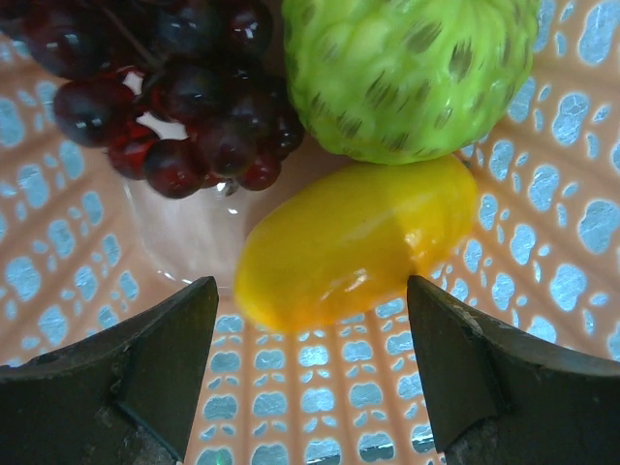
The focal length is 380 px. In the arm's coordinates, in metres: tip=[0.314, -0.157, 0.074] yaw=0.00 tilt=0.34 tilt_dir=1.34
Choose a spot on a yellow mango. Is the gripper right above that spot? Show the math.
Yellow mango: at (336, 252)
Spot straight below the gripper: (309, 280)
Error right in the picture ~ 0.010 m
Error up in the picture ~ 0.015 m
Picture right, in the arm's axes = (cos(yaw), sin(yaw)) = (cos(0.00), sin(0.00)) = (1.000, 0.000)
Picture up, in the arm's axes = (-sin(yaw), cos(yaw)) = (0.000, 1.000)
Move = error right * picture right + error up * picture up = 0.010 * (1.000, 0.000) + 0.015 * (0.000, 1.000) = (0.010, 0.015) m
Goal = tip + move = (0.314, -0.157) + (0.010, 0.015) = (0.324, -0.142) m
Distance to move = sqrt(0.010**2 + 0.015**2) = 0.018 m
Lined up (within 0.02 m)? 0.018 < 0.02, so yes
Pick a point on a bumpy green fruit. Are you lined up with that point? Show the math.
Bumpy green fruit: at (399, 81)
Spot straight below the gripper: (309, 280)
Error right in the picture ~ 0.022 m
Error up in the picture ~ 0.078 m
Picture right, in the arm's axes = (cos(yaw), sin(yaw)) = (cos(0.00), sin(0.00)) = (1.000, 0.000)
Picture up, in the arm's axes = (-sin(yaw), cos(yaw)) = (0.000, 1.000)
Move = error right * picture right + error up * picture up = 0.022 * (1.000, 0.000) + 0.078 * (0.000, 1.000) = (0.022, 0.078) m
Goal = tip + move = (0.314, -0.157) + (0.022, 0.078) = (0.336, -0.079) m
Distance to move = sqrt(0.022**2 + 0.078**2) = 0.081 m
Lined up (within 0.02 m)? 0.081 >= 0.02, so no
